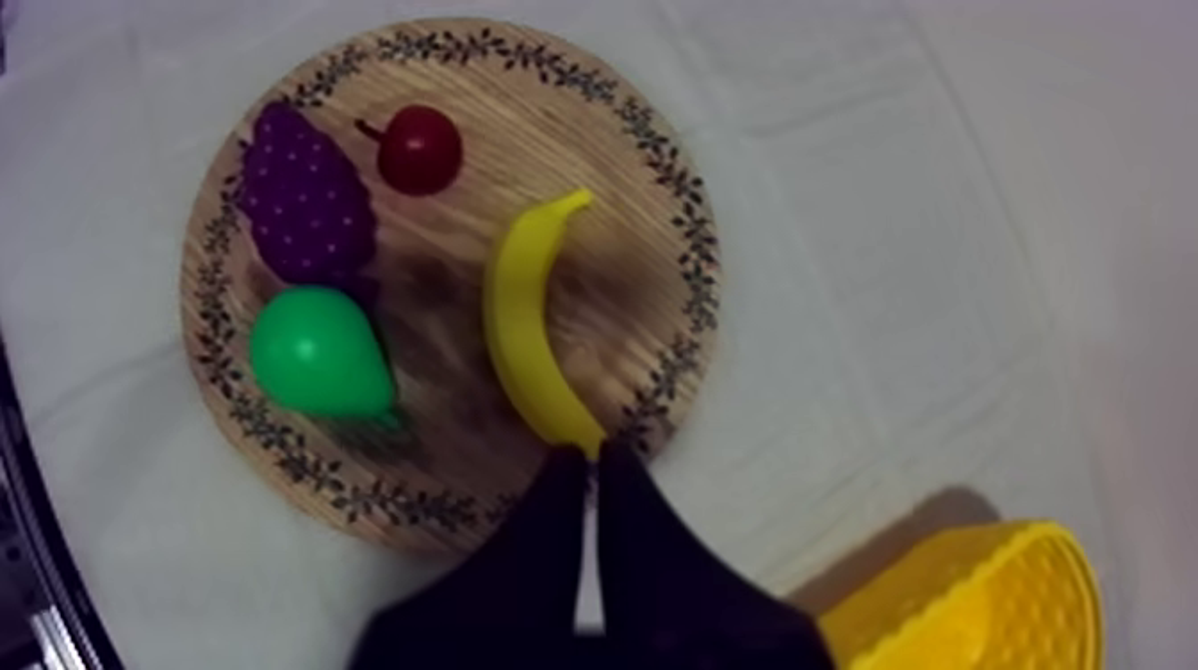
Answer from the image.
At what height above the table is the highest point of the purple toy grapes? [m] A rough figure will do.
0.05 m.
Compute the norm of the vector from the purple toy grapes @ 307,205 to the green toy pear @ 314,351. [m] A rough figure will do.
0.07 m.
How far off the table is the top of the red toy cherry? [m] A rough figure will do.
0.04 m.
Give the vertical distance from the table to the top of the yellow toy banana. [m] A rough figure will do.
0.04 m.
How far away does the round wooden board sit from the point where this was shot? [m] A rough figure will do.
0.39 m.
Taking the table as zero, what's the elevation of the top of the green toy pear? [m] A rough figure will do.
0.06 m.
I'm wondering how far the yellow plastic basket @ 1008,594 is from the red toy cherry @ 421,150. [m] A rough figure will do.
0.47 m.
